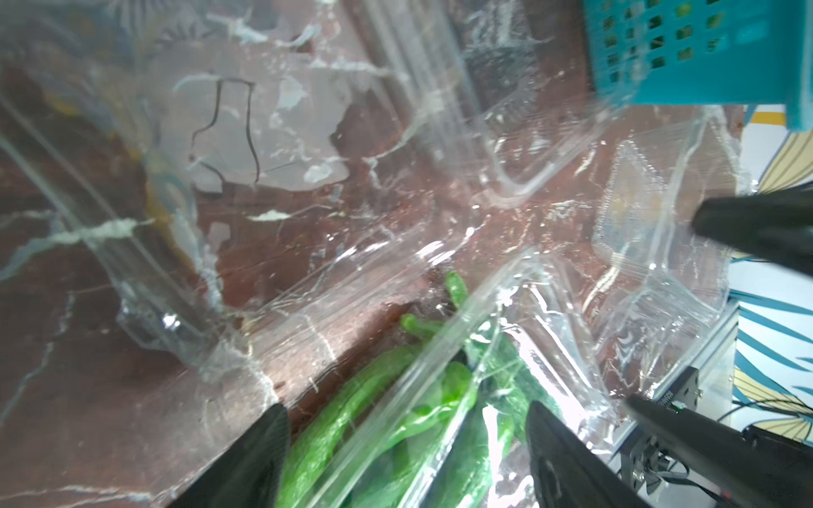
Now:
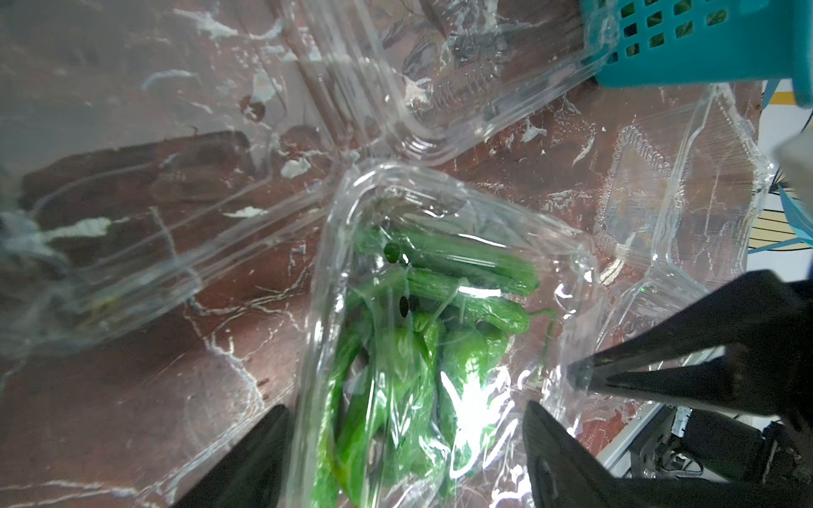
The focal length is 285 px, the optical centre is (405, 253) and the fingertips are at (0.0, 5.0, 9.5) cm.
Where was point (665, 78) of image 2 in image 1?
[664, 99]
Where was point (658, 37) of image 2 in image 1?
[659, 60]
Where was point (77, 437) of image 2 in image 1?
[95, 440]
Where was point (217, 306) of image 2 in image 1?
[239, 308]
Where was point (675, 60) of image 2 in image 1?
[675, 82]
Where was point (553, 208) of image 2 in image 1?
[556, 217]
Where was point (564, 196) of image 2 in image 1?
[566, 206]
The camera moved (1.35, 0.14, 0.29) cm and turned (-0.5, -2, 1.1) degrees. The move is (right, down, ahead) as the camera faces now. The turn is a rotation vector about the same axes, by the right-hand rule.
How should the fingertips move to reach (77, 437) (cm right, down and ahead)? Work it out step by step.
Same point in image 1: (95, 440)
Lens distortion: small
Without the rotation = (95, 440) rotated by (0.5, 2, -1.1) degrees = (121, 435)
Shift in x = 121 − 77 = 44 px
Pixels from centre = 121 − 405 = -284 px
Depth = (focal length × move right − pixels from centre × move ahead) / shift = (285 × 1.35 − (-284) × 0.29) / 44 = (384.75 − (-82.36)) / 44 = 467.11 / 44 = 10.6 cm
Right of the camera ≈ -12.3 cm
Down from the camera ≈ 6.4 cm
Offset = (right, down, depth) − fingertips = (-12.3, 6.4, 10.6) − (0.0, 5.0, 9.5) = (-12.3, 1.4, 1.1) cm
If I closed now, would that point be between the fingertips? no
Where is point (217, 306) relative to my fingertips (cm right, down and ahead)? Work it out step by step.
Same point in image 1: (239, 308)
Lens distortion: small
Without the rotation = (239, 308) rotated by (0.5, 2, -1.1) degrees = (253, 307)
Shift in x = 253 − 217 = 36 px
Pixels from centre = 253 − 405 = -152 px
Depth = (focal length × move right − pixels from centre × move ahead) / shift = (285 × 1.35 − (-152) × 0.29) / 36 = (384.75 − (-44.08)) / 36 = 428.83 / 36 = 11.9 cm
Right of the camera = (x − centre x) × depth / focal length = (217 − 405) × 11.9 / 285 = -7.8 cm
Down from the camera = (y − centre y) × depth / focal length = (306 − 253) × 11.9 / 285 = 2.2 cm
Offset = (right, down, depth) − fingertips = (-7.8, 2.2, 11.9) − (0.0, 5.0, 9.5) = (-7.8, -2.8, 2.4) cm
If I closed now, would that point be between the fingertips? no
